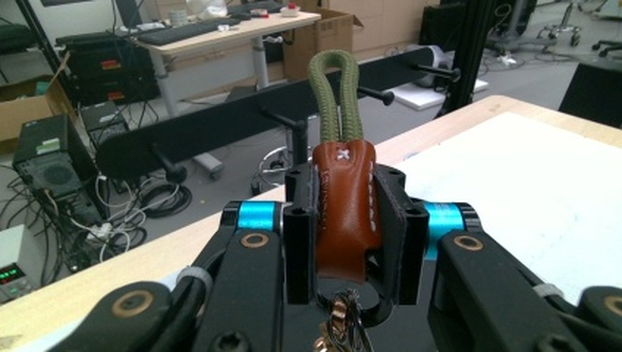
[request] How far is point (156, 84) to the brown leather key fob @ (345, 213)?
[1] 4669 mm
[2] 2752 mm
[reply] 2
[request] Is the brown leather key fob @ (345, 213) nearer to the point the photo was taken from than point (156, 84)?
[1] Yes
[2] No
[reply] 1
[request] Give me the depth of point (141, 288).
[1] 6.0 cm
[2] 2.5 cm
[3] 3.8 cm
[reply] 1
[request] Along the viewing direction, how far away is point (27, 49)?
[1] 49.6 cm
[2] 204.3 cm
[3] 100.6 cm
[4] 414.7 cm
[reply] 2
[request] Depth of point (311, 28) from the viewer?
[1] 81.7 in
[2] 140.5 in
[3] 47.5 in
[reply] 1
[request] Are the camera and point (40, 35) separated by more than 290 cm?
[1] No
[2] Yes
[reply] 1
